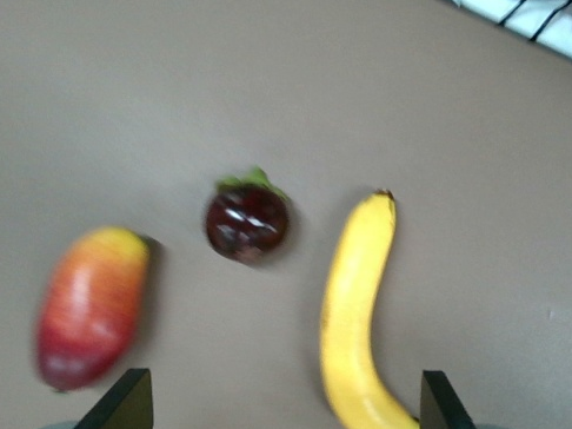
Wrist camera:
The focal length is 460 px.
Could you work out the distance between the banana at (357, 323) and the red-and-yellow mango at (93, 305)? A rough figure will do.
18 cm

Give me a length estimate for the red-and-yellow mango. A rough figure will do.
12 cm

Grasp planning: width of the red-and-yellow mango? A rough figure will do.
7 cm

